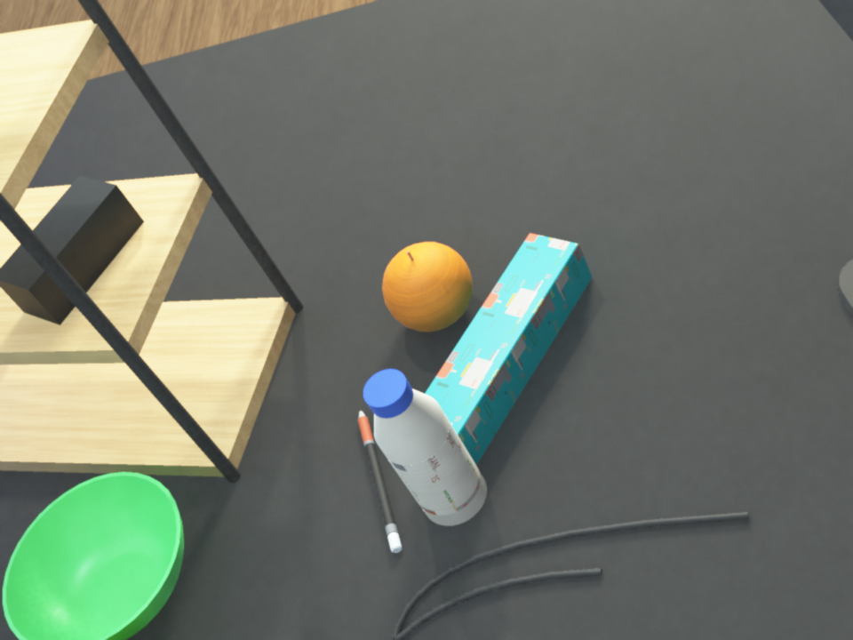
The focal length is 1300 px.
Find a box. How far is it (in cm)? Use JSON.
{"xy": [509, 339], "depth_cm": 95.6}
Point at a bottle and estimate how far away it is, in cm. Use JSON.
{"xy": [424, 449], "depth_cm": 85.5}
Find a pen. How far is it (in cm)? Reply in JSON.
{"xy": [379, 484], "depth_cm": 95.9}
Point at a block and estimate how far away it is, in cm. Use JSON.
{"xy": [75, 242], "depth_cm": 94.1}
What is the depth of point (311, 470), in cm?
100.0
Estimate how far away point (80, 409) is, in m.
1.114
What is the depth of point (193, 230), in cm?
98.3
